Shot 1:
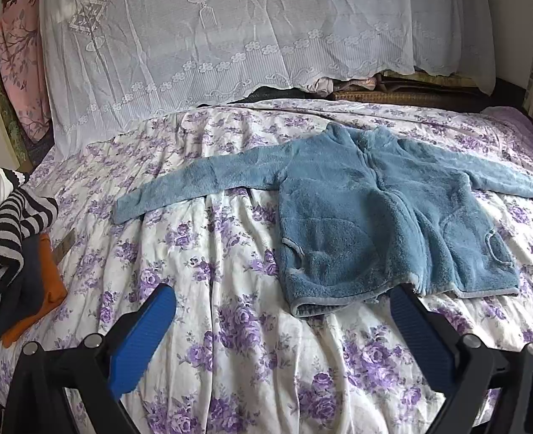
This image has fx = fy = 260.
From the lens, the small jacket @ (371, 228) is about 11.6 inches away.
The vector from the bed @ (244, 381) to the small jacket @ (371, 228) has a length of 8.7 inches.
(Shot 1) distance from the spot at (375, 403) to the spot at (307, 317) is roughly 4.4 inches
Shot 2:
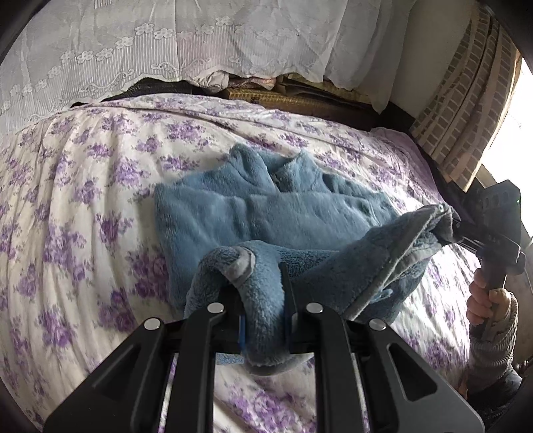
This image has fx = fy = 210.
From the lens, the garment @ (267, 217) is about 9.5 inches away.
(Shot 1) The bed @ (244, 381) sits 8.0 inches from the camera.
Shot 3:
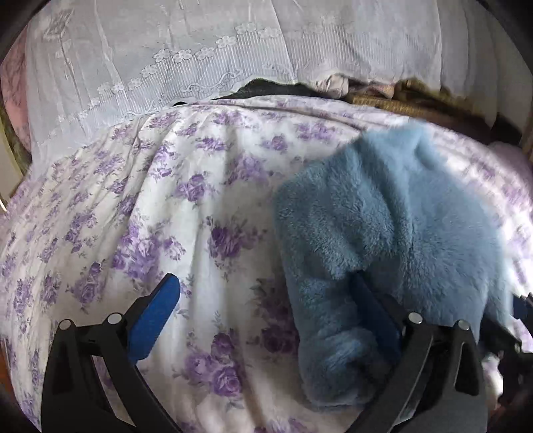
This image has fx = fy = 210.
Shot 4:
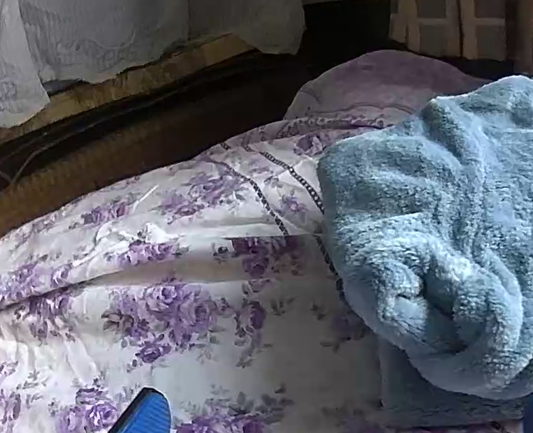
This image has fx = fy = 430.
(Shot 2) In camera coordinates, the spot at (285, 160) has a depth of 13.4 inches.
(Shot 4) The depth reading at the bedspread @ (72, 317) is 9.2 inches.
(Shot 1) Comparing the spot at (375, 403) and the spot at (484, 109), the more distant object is the spot at (484, 109).
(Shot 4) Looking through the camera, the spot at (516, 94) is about 9.2 inches away.
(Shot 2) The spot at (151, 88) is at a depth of 17.2 inches.
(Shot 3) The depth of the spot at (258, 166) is 9.6 inches.
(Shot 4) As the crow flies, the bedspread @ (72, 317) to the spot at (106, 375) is 2.4 inches.
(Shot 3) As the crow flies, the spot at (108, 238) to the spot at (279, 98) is 16.6 inches.
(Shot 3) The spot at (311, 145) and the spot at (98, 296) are 12.5 inches apart.
